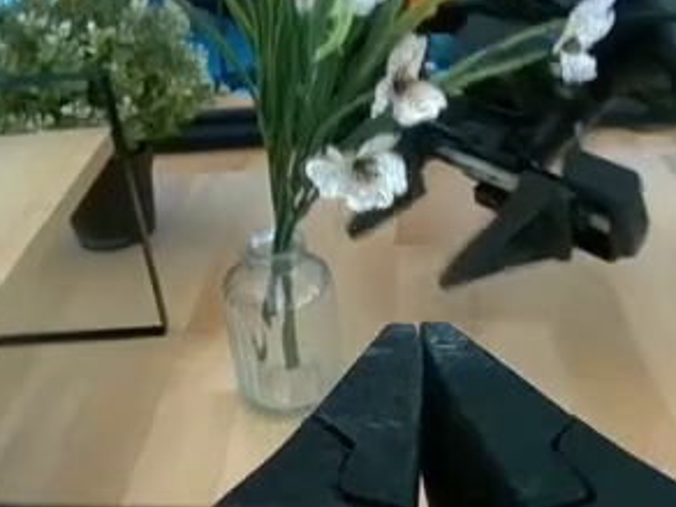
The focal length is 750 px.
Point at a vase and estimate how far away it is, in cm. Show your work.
Location: (281, 325)
Endpoints: (227, 328), (335, 314)
Apparent size = √((335 - 227)² + (328 - 314)²) = 109 px
Actual size ≈ 6.0 cm
Distance = focal length × actual size / apparent size = 750 × 6.0 / 109 = 41.3 cm
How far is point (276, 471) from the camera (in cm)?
6.4
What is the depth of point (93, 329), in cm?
52.0
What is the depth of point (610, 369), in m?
0.439
